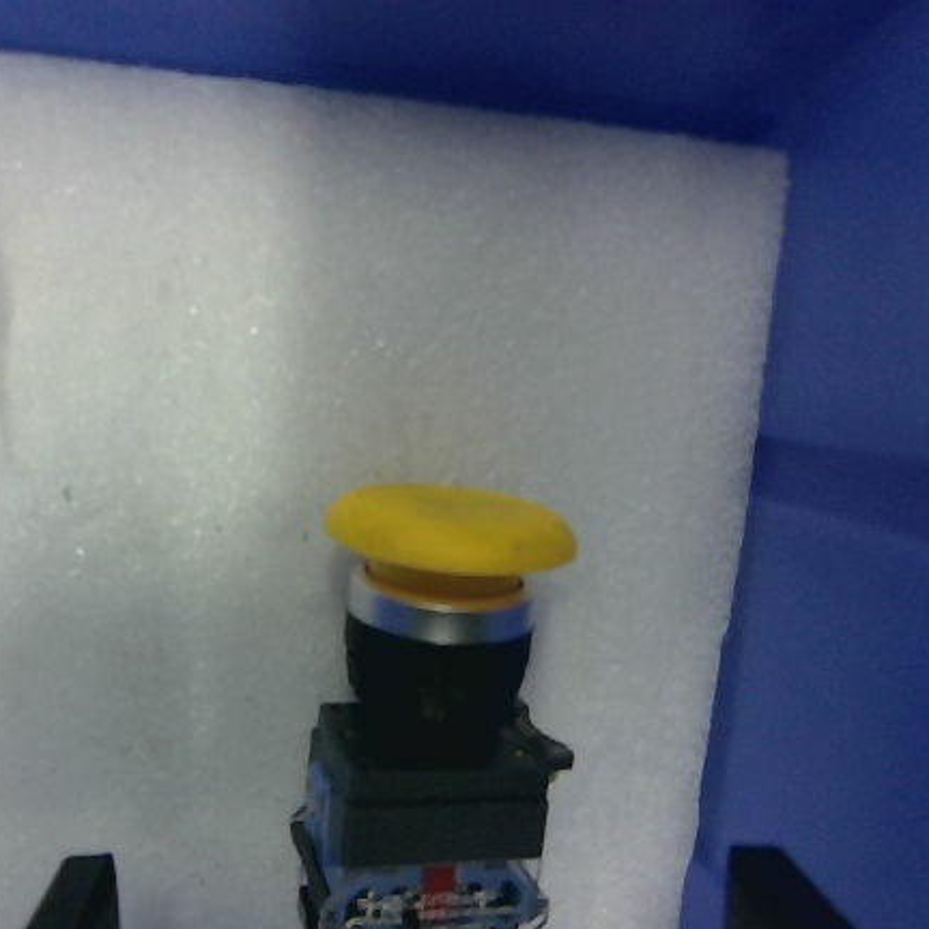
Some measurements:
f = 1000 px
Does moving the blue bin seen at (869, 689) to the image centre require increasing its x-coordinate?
no
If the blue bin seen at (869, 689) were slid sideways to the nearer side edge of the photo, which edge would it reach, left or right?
right
